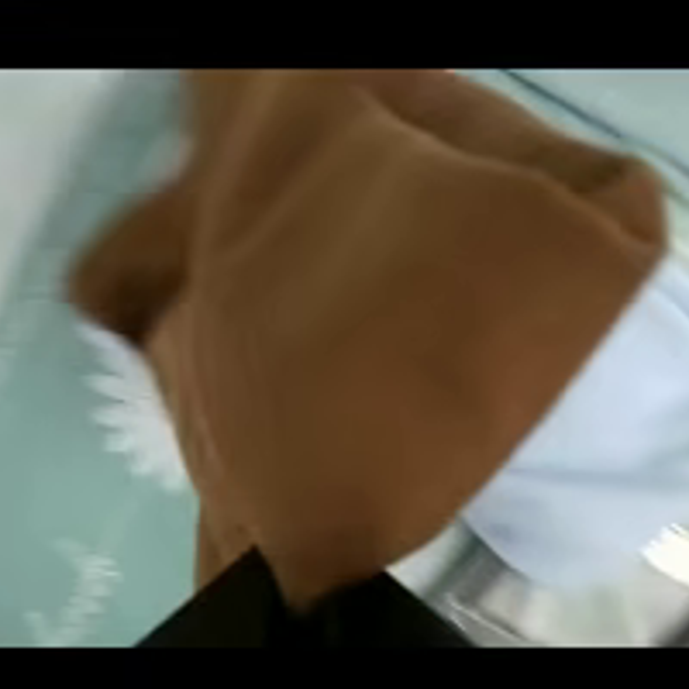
The point at (422, 618) to the point at (80, 449), how far? I need it in mm. Answer in JSON. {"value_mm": 327}
Please give distance of the point at (39, 125) from the point at (590, 611). I need it in mm. Answer in JSON. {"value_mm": 398}
What's the range from the camera to the point at (84, 590)? I need it in mm. Answer in JSON. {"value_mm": 457}
How far off is the point at (39, 125) from whoever took this picture? I need it in mm. Answer in JSON. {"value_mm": 365}
Tell me which of the point at (422, 618) and the point at (80, 449) sits nearer to the lens. Answer in JSON. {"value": "point at (422, 618)"}
